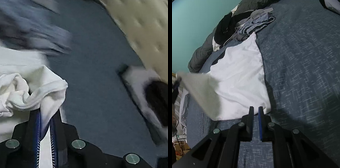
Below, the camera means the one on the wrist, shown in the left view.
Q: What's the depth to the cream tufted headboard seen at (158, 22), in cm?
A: 97.3 centimeters
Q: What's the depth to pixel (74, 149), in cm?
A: 8.2 centimeters
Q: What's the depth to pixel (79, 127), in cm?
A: 38.5 centimeters
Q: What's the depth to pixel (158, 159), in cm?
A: 60.2 centimeters
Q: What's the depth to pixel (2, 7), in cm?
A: 40.5 centimeters
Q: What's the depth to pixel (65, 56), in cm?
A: 49.7 centimeters
